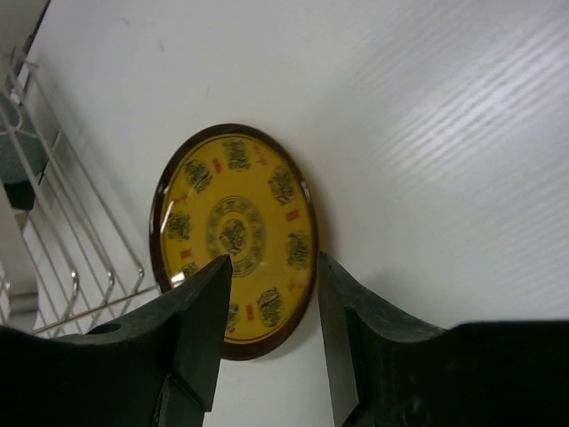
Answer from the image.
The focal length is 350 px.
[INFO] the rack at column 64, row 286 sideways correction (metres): 0.241 to the left
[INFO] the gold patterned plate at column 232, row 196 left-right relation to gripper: left
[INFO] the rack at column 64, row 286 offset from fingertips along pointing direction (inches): 4.3
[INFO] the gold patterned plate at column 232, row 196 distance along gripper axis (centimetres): 7.9
